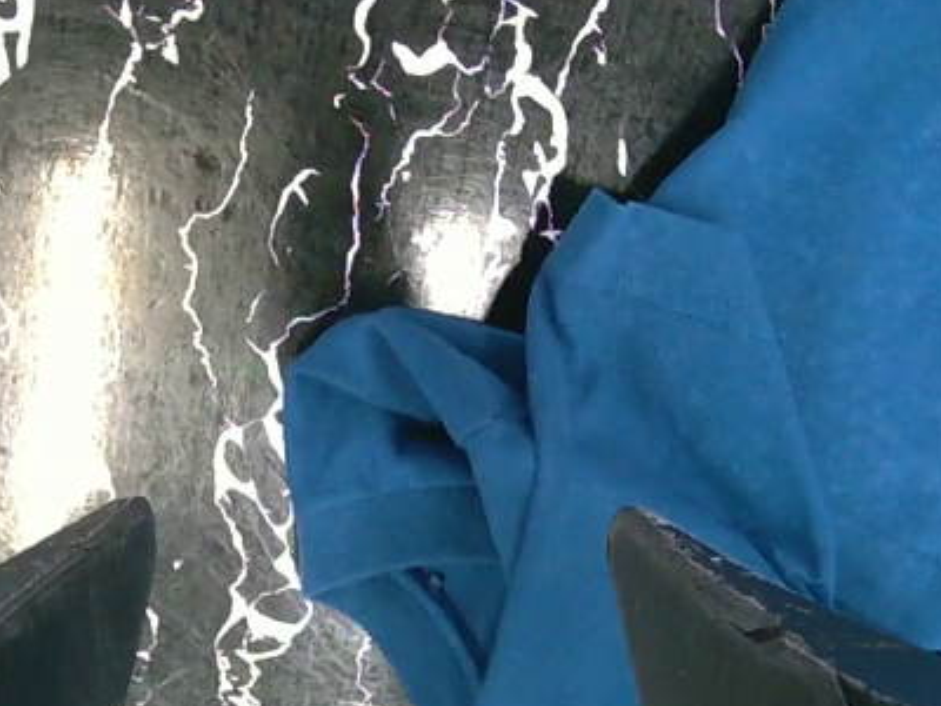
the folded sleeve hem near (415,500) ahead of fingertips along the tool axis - 7 cm
